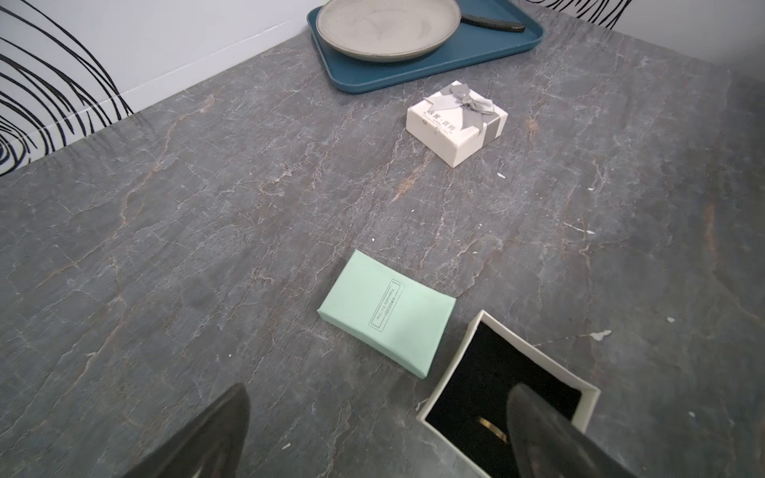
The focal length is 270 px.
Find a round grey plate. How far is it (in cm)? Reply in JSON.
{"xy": [387, 27], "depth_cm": 39.2}
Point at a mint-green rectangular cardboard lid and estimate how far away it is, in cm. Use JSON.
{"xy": [387, 318], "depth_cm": 17.7}
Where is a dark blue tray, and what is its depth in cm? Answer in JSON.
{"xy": [476, 54], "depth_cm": 35.2}
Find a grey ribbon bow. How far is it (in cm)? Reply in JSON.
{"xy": [473, 116], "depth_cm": 27.4}
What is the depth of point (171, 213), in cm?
26.3
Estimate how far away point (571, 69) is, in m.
0.351
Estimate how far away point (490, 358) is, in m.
0.168
